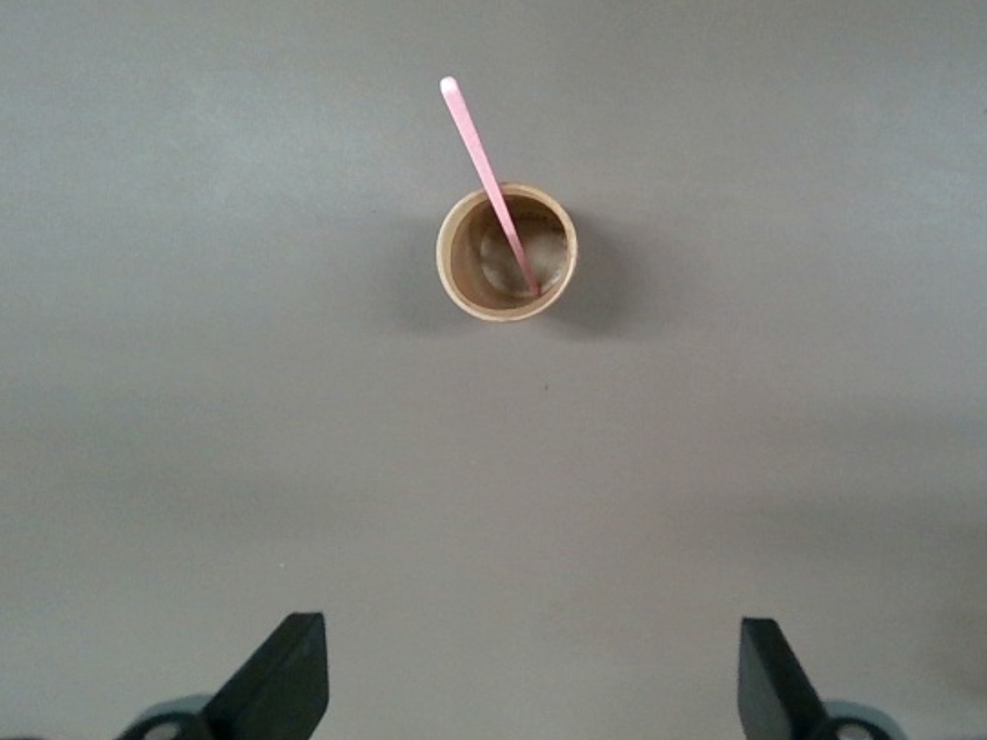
Relative to where the gripper currently aims, the tan-brown cup lies 60 mm left and 104 mm up.
From the fingertips, the distance to the pink chopstick comes to 247 mm.
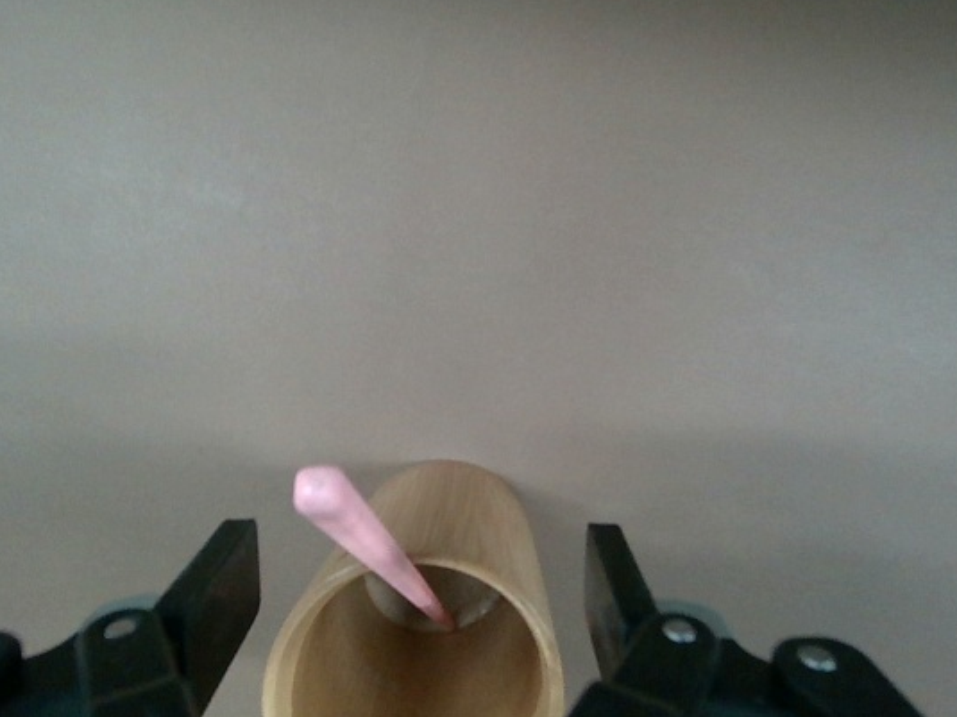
Relative to where the gripper currently aims, the tan cup lies 31 mm left and 79 mm down.
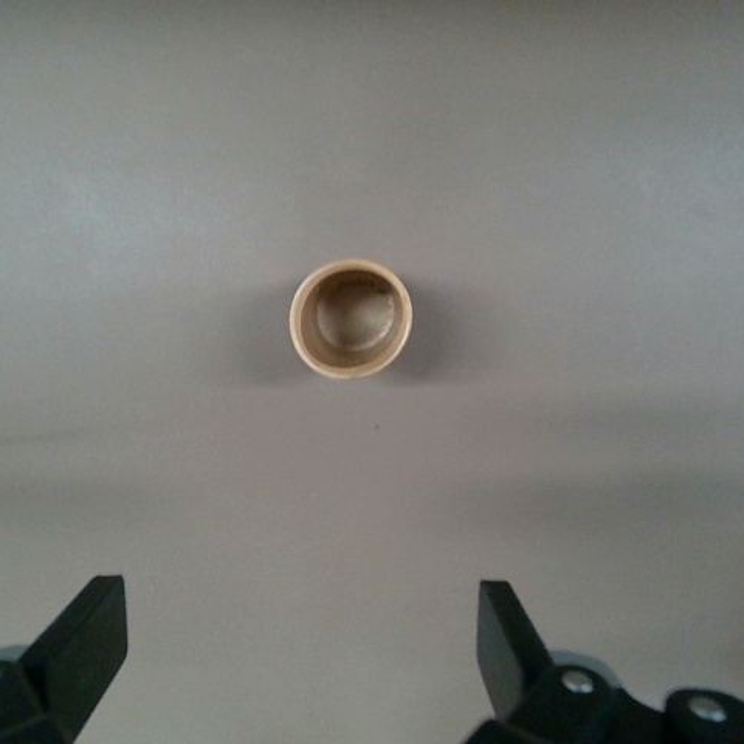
Relative to where the gripper currently aims, the tan-brown cup lies 18 mm right and 74 mm up.
